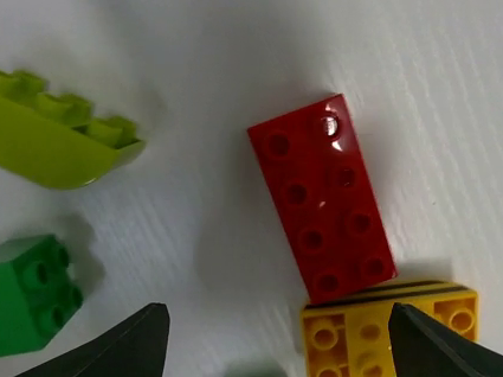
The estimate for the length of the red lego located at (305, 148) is six centimetres.
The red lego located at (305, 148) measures three centimetres across.
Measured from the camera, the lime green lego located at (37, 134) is thirteen centimetres away.
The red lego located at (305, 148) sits fourteen centimetres from the camera.
